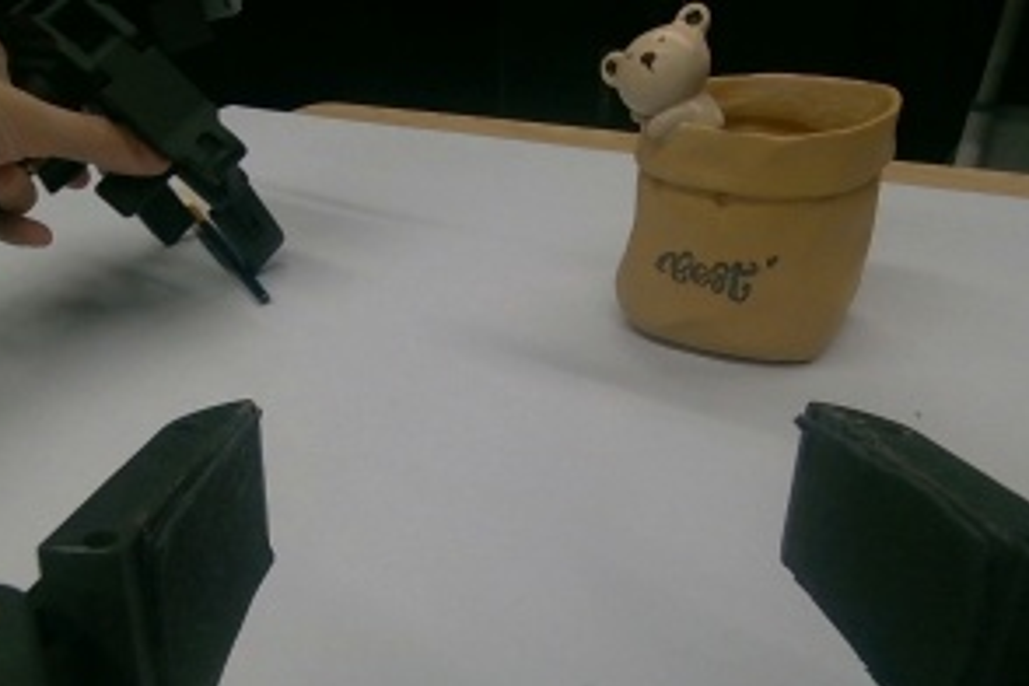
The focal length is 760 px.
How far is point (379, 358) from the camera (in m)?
0.289
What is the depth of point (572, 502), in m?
0.214
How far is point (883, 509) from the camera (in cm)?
8.4
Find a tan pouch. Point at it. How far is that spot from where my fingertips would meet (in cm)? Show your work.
Where the fingertips would meet: pixel (520, 463), depth ≈ 11.2 cm
Tan pouch: pixel (754, 218), depth ≈ 22.7 cm
Ahead = object depth - fingertip depth = 22.7 - 11.2 = 11.5 cm
Right of the fingertips ≈ 7.9 cm
Down from the fingertips ≈ -6.7 cm
Total distance = √(ahead² + right² + down²) = √(11.5² + 7.9² + (-6.7)²) = 15.5 cm
